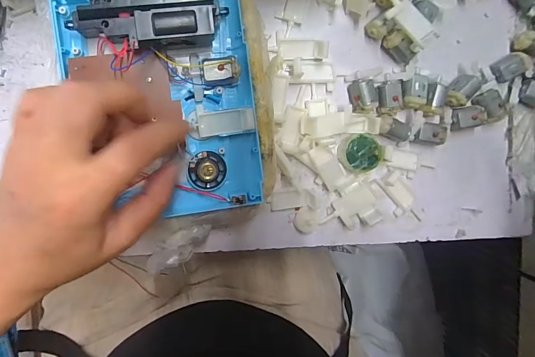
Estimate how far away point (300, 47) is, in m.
0.276
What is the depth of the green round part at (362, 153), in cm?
29.2
